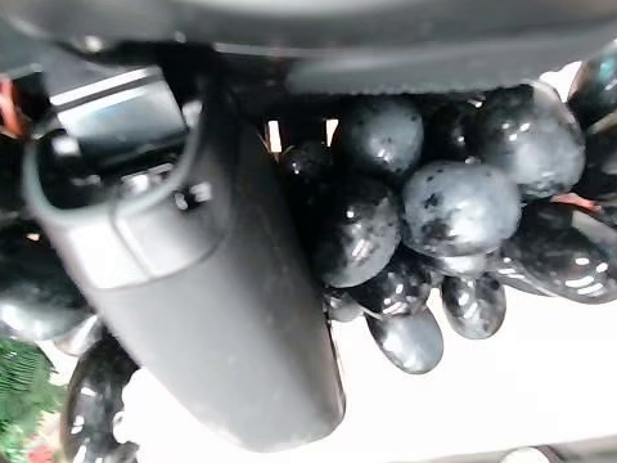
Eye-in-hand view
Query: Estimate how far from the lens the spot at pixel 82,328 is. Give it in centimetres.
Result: Roughly 9.1 centimetres.
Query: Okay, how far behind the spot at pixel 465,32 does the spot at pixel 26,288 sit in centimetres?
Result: Roughly 2.8 centimetres.
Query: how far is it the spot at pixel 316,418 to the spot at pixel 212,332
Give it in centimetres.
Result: Roughly 3.8 centimetres.
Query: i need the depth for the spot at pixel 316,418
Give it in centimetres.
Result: Roughly 8.5 centimetres.
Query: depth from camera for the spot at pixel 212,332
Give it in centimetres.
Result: Roughly 6.2 centimetres.
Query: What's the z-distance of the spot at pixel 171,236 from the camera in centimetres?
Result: Roughly 5.3 centimetres.
